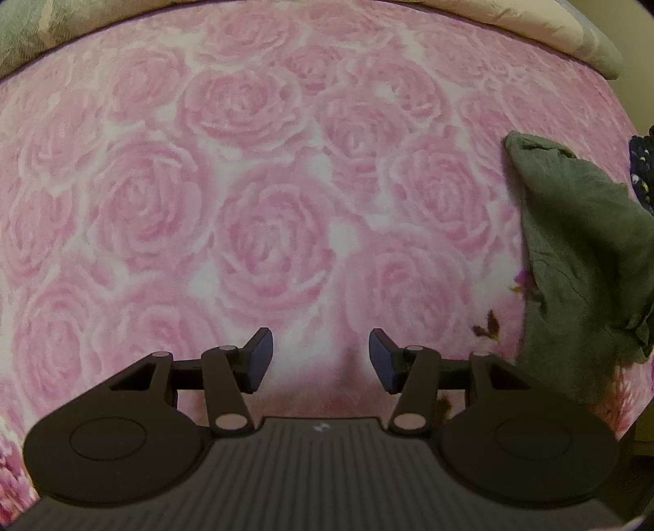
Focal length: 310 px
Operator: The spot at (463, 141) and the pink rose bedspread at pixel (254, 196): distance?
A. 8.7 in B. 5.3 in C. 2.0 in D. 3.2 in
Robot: A
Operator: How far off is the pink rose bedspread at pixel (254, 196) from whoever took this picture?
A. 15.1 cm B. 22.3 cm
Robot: B
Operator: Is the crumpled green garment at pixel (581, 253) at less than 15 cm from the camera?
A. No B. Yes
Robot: A
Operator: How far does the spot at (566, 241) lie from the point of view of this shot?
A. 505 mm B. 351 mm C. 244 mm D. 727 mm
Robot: C
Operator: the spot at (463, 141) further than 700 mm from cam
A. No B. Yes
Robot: A
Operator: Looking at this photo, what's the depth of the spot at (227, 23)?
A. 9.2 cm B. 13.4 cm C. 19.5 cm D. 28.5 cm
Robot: D
